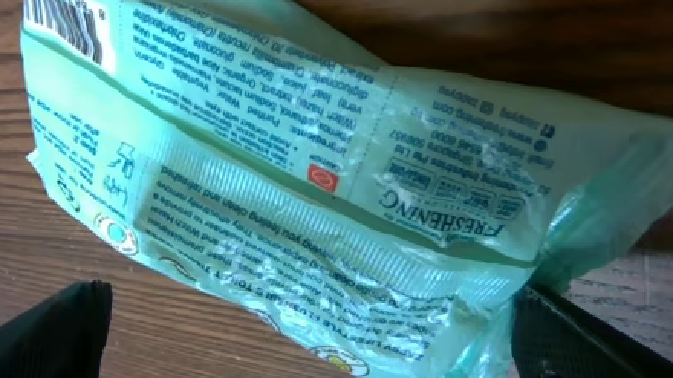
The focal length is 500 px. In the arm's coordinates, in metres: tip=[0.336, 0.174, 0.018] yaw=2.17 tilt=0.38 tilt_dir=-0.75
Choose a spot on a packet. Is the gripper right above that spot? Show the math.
Packet: pixel (312, 192)
Spot straight below the gripper: (306, 309)
Gap right in the image ≈ -0.001 m
Gap up in the image ≈ 0.025 m
Image right, in the arm's axes = (cos(yaw), sin(yaw)) = (cos(2.17), sin(2.17)) = (-0.564, 0.826)
Image up, in the arm's axes = (-sin(yaw), cos(yaw)) = (-0.826, -0.564)
Move = gap right × image right + gap up × image up = -0.001 × (-0.564, 0.826) + 0.025 × (-0.826, -0.564) = (-0.020, -0.015) m
Goal = tip + move = (0.336, 0.174) + (-0.020, -0.015) = (0.316, 0.159) m
Length of the move = √((-0.020)² + (-0.015)²) = 0.025 m
Lined up (within 0.02 m)? 0.025 ≥ 0.02, so no
